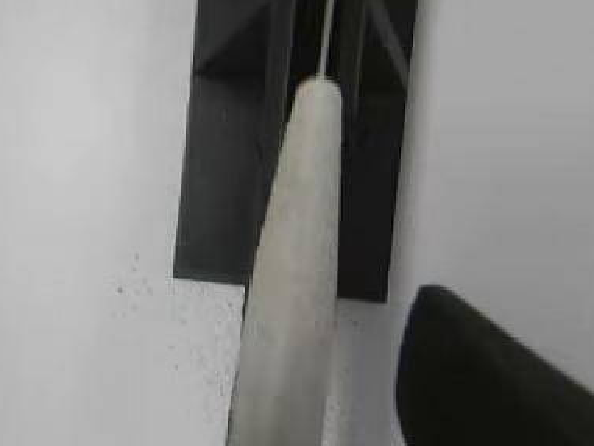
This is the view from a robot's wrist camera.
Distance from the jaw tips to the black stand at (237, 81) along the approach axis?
Around 0.173 meters.

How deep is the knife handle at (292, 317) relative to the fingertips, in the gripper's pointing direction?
Around 0.021 meters.

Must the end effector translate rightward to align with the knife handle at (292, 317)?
Yes.

